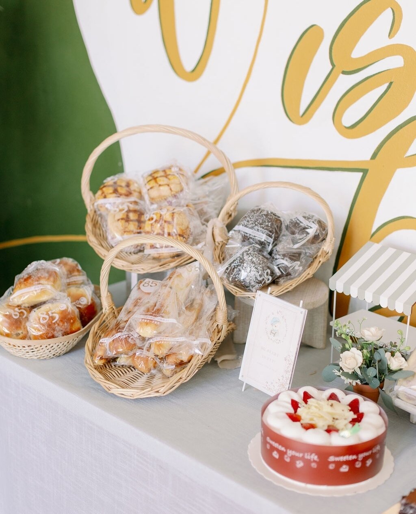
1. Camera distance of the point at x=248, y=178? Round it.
2.1 metres
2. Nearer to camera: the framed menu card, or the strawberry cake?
the strawberry cake
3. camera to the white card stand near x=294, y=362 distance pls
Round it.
1.6 metres
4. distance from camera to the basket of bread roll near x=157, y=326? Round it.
1.7 metres
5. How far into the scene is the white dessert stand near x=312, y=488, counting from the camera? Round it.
1.4 metres
